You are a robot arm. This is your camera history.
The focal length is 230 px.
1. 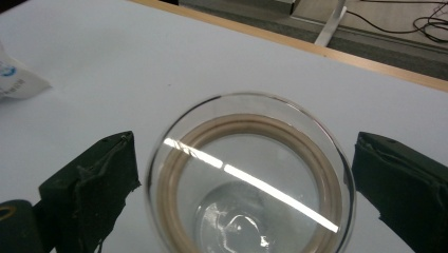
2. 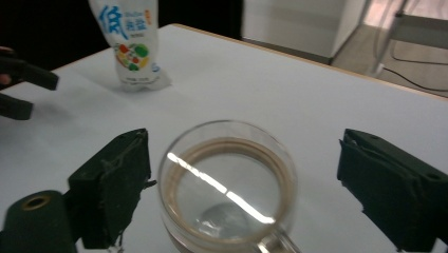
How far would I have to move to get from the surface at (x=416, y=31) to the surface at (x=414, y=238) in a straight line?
Approx. 64.4 in.
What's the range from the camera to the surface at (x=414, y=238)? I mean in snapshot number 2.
Approx. 2.5 in.
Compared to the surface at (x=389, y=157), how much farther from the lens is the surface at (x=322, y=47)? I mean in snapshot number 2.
Approx. 60.1 in.
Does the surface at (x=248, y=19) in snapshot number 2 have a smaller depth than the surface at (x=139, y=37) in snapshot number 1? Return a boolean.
False
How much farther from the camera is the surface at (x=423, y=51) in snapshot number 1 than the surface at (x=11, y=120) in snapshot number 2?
38.3 in.
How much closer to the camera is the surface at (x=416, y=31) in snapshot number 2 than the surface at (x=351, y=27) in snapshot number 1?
8.5 in.
